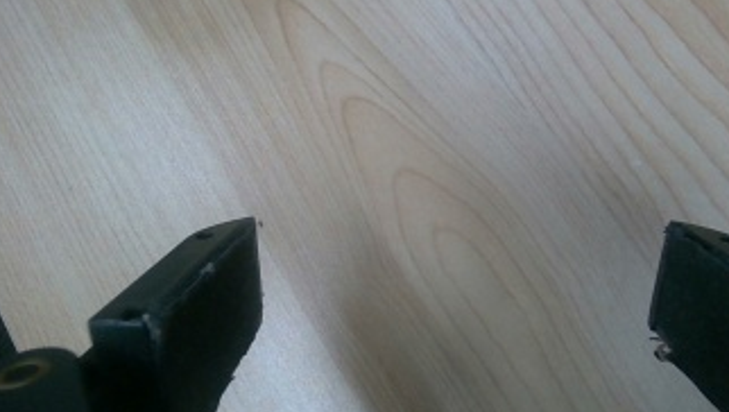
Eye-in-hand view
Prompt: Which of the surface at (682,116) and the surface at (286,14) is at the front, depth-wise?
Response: the surface at (682,116)

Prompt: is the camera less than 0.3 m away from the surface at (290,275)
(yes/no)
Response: yes

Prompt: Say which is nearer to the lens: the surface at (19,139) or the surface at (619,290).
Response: the surface at (619,290)

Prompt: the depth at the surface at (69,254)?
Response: 0.160 m

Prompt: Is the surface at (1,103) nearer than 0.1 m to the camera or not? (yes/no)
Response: no

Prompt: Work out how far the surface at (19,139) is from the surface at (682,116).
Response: 0.213 m

